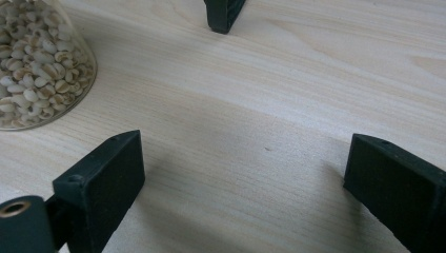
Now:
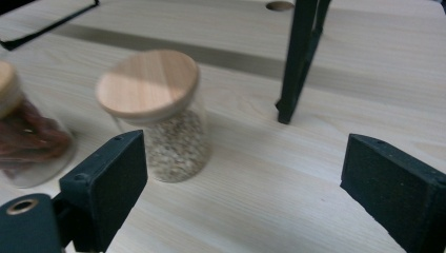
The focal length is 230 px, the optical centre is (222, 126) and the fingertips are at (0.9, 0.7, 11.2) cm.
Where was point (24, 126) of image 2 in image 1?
out of view
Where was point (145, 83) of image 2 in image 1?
out of view
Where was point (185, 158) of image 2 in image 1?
[25, 86]
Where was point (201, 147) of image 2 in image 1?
[56, 65]
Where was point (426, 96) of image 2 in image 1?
out of view
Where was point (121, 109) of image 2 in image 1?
out of view
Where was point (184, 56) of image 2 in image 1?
out of view
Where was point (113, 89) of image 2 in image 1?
out of view
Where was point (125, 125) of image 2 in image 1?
out of view
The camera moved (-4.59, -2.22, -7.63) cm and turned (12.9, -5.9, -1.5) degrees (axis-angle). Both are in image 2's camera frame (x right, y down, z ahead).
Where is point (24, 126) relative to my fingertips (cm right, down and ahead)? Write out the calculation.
In image 1: out of view, so can't triangulate
Depth by eye ≈ 17.0 cm
Right of the camera ≈ -14.8 cm
Down from the camera ≈ 0.0 cm
Offset = (right, down, depth) - fingertips = (-14.8, 0.0, 17.0) - (0.9, 0.7, 11.2) = (-15.7, -0.7, 5.8) cm
Is that point where the fingertips would close? no
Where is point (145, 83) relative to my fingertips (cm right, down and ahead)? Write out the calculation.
In image 1: out of view, so can't triangulate
Depth by eye ≈ 14.4 cm
Right of the camera = (x - centre x) × depth / focal length = (145 - 222) × 14.4 / 230 = -4.8 cm
Down from the camera = (y - centre y) × depth / focal length = (83 - 126) × 14.4 / 230 = -2.7 cm
Offset = (right, down, depth) - fingertips = (-4.8, -2.7, 14.4) - (0.9, 0.7, 11.2) = (-5.7, -3.4, 3.2) cm
Is that point where the fingertips would close? no
